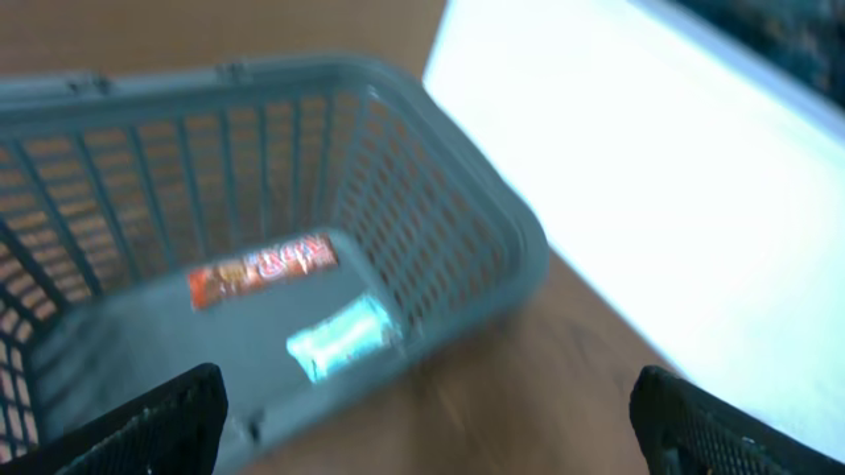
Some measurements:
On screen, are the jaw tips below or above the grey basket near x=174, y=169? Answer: Below.
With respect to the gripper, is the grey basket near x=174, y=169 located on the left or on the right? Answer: Left.
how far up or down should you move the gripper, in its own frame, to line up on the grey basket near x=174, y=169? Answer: 4.5 cm down.
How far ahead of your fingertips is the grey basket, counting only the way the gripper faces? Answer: Roughly 31.2 cm.
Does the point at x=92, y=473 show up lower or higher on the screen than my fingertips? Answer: Lower.
